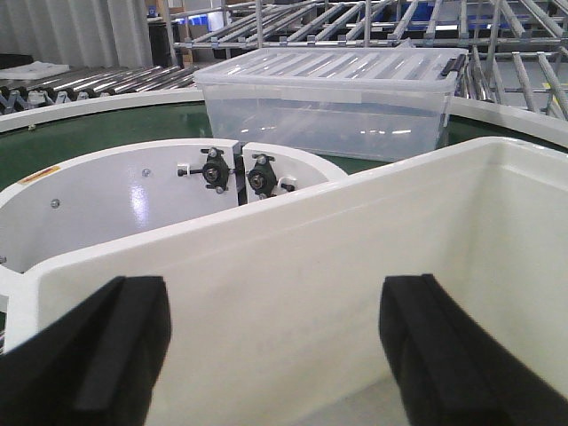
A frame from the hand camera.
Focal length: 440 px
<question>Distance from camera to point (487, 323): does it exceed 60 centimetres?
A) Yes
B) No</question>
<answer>B</answer>
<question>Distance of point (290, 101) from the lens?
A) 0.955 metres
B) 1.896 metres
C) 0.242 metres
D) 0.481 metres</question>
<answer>A</answer>
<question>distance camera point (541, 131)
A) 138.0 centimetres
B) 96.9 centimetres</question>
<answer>B</answer>
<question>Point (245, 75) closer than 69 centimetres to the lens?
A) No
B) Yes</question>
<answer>A</answer>
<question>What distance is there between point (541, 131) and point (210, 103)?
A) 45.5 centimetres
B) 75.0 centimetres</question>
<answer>B</answer>
